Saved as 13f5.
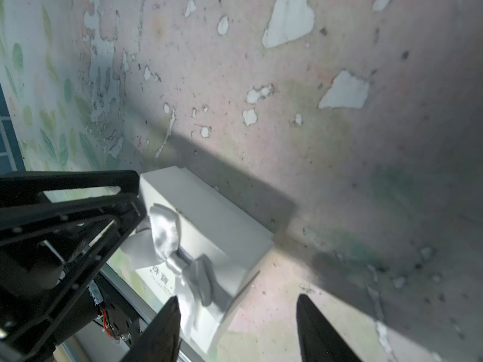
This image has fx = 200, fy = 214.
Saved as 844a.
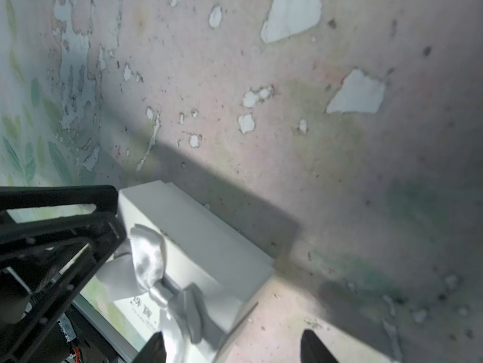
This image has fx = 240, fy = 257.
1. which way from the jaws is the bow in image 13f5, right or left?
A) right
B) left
B
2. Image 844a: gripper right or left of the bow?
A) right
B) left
A
